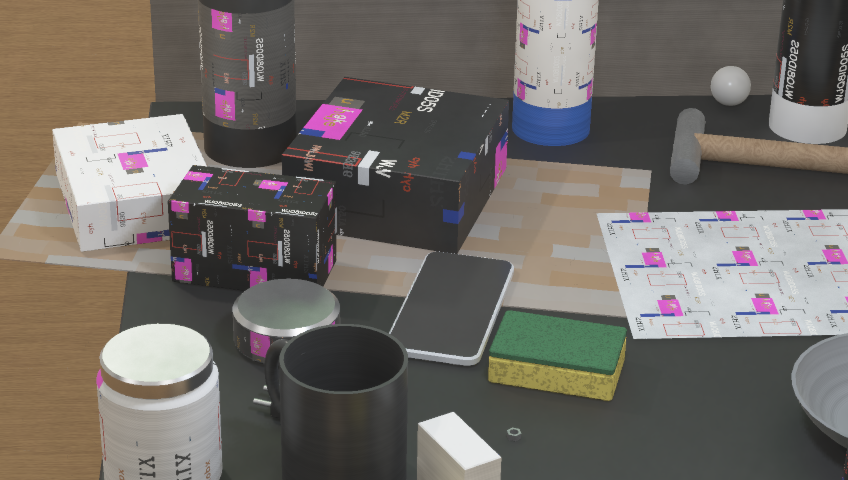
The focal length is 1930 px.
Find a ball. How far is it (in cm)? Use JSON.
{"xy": [730, 85], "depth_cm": 191.1}
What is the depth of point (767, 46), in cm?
214.7
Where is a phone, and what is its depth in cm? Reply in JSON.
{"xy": [452, 307], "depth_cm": 157.2}
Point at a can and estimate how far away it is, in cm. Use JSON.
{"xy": [280, 314], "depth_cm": 151.0}
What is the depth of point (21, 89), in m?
3.717
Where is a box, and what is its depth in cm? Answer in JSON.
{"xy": [404, 160], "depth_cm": 166.0}
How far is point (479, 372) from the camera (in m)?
1.507
